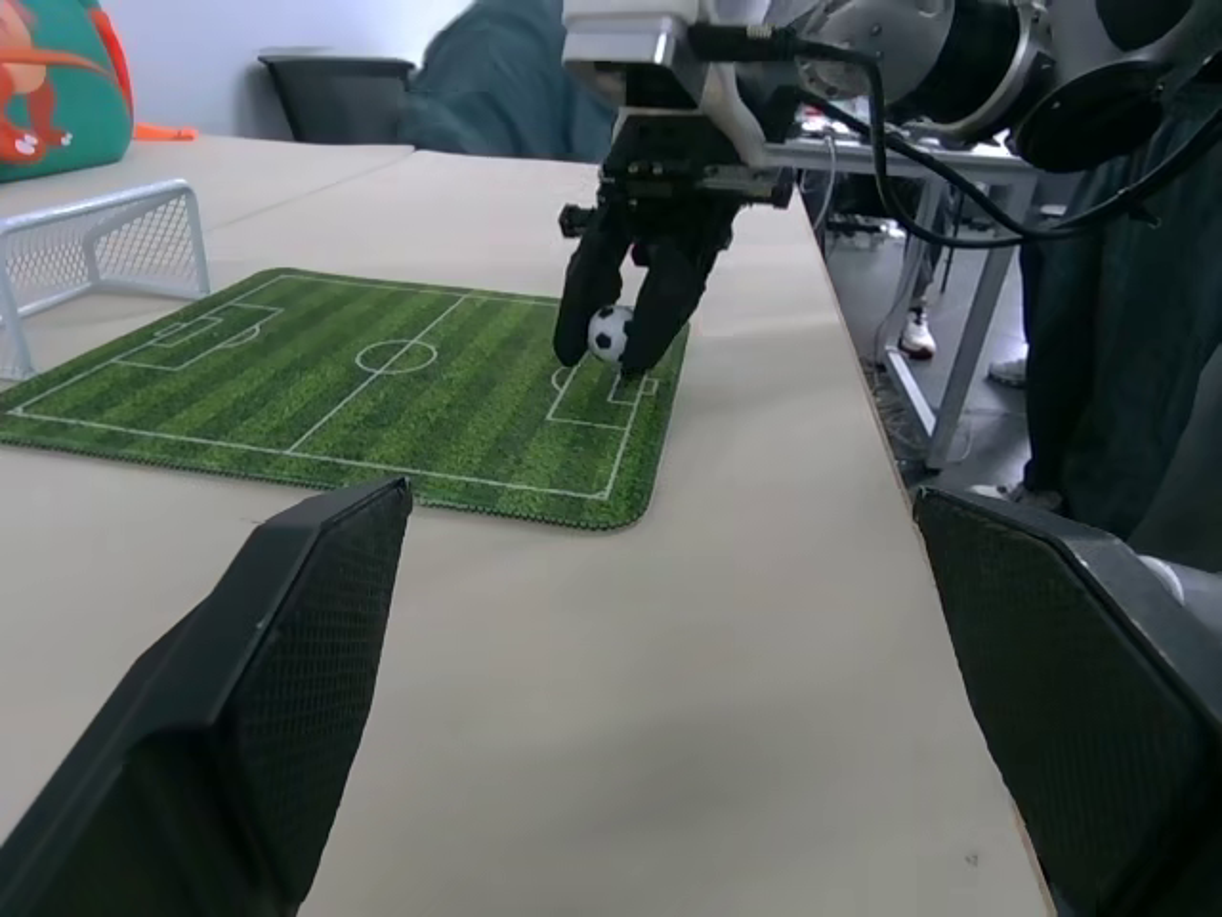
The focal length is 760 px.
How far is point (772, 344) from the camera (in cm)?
35.1
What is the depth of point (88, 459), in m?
0.24
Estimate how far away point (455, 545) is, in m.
0.21
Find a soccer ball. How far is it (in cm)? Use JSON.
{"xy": [613, 323], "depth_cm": 29.2}
